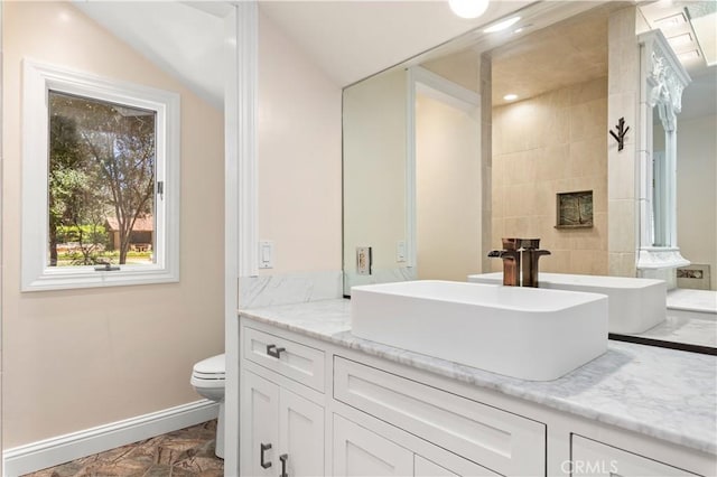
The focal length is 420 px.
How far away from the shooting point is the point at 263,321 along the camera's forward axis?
1.50 meters

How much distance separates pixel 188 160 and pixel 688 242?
2.44 m

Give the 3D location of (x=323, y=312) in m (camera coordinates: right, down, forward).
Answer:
(-0.13, 0.28, 1.55)

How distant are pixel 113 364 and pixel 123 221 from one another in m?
0.81

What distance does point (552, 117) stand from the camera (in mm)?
1341

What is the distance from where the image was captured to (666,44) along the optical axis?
115cm

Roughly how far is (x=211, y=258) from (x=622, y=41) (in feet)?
7.69

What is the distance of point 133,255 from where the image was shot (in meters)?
2.46

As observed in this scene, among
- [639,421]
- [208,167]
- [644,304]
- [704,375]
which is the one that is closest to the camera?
[639,421]

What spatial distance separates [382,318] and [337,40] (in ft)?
4.09

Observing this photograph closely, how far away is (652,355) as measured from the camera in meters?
0.98

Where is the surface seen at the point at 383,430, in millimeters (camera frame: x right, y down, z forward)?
(62, 472, 1028)

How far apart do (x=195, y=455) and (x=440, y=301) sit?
190 cm

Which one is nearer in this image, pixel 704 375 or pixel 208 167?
pixel 704 375

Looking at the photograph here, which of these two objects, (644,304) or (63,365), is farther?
(63,365)

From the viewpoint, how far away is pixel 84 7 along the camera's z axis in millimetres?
2141

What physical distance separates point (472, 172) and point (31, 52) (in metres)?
2.18

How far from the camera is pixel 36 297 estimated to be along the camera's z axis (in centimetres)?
206

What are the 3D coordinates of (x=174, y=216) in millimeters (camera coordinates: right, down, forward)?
(-1093, -130, 2480)

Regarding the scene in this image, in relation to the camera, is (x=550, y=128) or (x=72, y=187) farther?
(x=72, y=187)

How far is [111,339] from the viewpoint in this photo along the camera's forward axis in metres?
2.28

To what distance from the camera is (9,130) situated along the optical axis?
77.9 inches

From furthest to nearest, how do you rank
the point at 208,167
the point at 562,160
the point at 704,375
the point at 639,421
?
the point at 208,167, the point at 562,160, the point at 704,375, the point at 639,421
